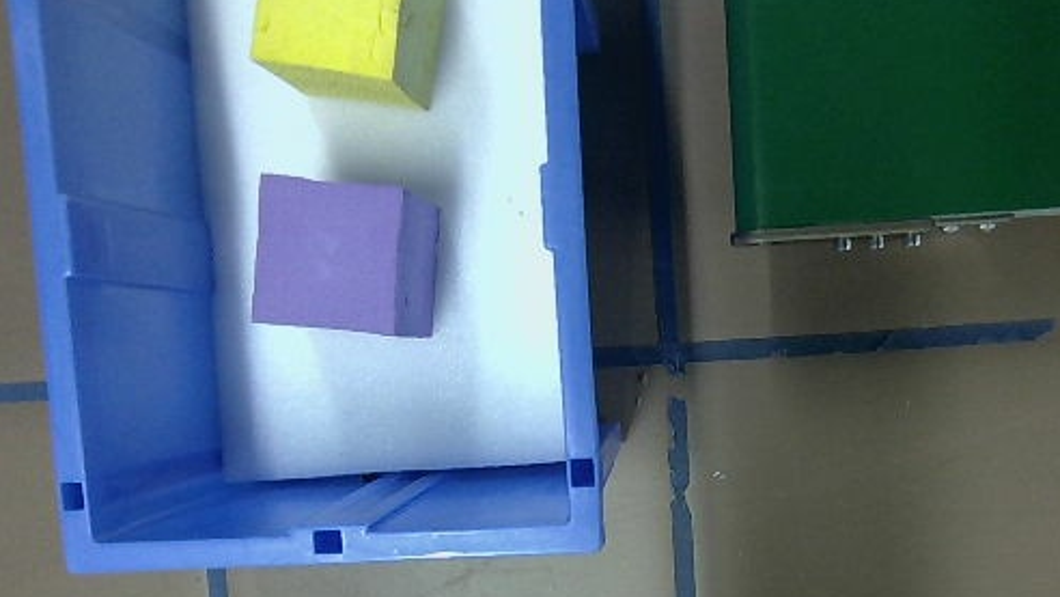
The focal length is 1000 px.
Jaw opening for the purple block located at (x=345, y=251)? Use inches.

3.1

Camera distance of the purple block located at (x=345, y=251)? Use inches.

16.0

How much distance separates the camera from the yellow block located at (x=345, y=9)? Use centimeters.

39.3

